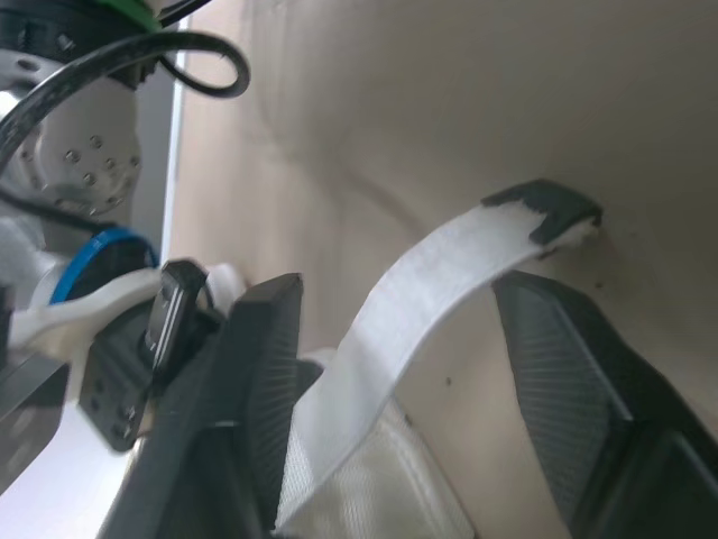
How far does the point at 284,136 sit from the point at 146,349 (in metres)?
0.132

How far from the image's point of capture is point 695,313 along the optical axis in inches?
2.77

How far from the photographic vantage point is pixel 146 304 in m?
0.175

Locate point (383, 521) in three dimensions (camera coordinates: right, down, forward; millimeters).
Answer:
(5, 69, 118)

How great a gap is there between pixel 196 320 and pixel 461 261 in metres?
0.122

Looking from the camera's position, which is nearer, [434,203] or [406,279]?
[406,279]

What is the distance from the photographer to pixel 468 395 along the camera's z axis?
0.367 ft

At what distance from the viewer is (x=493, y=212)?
0.099 metres

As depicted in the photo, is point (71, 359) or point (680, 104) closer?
point (680, 104)

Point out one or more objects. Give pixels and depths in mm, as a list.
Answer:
- loose strap [450,270]: 93 mm

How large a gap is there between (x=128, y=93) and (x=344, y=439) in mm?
188

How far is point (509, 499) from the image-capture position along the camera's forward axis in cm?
10.1

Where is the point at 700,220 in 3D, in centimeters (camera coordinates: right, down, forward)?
(5.5, -0.7, 7.2)

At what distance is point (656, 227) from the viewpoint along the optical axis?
0.076m

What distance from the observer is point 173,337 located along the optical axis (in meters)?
0.159

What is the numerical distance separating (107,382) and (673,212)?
178mm

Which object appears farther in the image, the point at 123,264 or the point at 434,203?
the point at 123,264

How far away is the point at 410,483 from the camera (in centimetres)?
12.3
